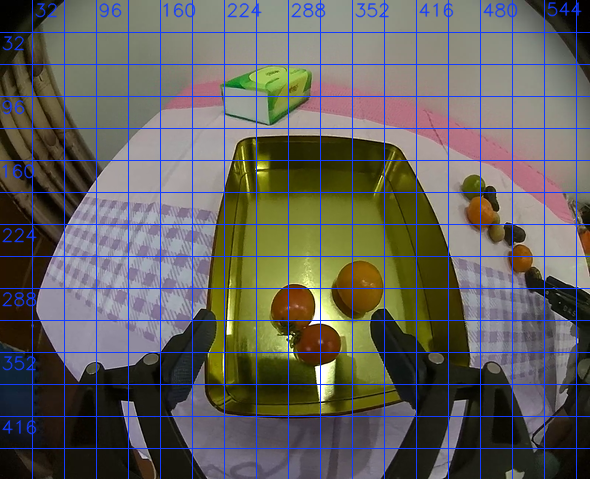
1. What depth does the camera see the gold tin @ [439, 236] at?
0.16 m
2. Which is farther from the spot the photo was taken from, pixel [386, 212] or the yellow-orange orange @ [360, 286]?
pixel [386, 212]
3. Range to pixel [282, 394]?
0.14 m
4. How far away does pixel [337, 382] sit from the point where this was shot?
0.15 m
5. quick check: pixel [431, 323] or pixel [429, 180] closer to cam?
pixel [431, 323]
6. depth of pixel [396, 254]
0.20 m
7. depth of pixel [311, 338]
0.14 m
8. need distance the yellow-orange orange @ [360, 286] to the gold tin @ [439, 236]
0.08 m
